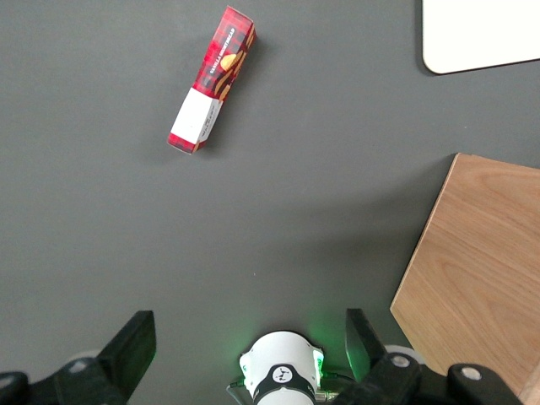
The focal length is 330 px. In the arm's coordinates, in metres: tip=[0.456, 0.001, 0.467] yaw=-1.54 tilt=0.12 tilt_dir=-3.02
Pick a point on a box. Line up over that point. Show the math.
Box: pixel (231, 42)
Where the gripper would land: (261, 164)
Error right in the image ≈ -0.036 m
Error up in the image ≈ 0.188 m
Image right, in the arm's axes = (cos(yaw), sin(yaw)) = (cos(-1.54), sin(-1.54)) = (0.031, -1.000)
Image up, in the arm's axes = (-sin(yaw), cos(yaw)) = (1.000, 0.031)
Move = error right × image right + error up × image up = -0.036 × (0.031, -1.000) + 0.188 × (1.000, 0.031) = (0.187, 0.042) m
Goal = tip + move = (0.456, 0.001) + (0.187, 0.042) = (0.643, 0.043) m
Distance to move = √(0.187² + 0.042²) = 0.192 m
Already lined up (within 0.02 m)? 0.192 ≥ 0.02, so no
